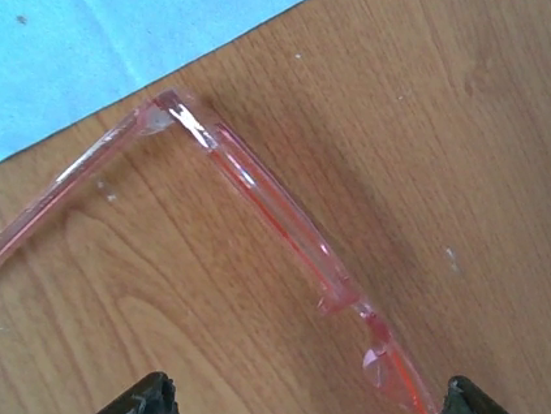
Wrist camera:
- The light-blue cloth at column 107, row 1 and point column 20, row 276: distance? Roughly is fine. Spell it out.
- Three inches.
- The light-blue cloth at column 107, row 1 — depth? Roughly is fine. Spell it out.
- Five inches.
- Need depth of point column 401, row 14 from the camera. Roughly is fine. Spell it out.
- Six inches.
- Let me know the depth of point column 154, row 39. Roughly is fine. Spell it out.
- Five inches.
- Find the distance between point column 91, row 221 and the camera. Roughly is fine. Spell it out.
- Five inches.
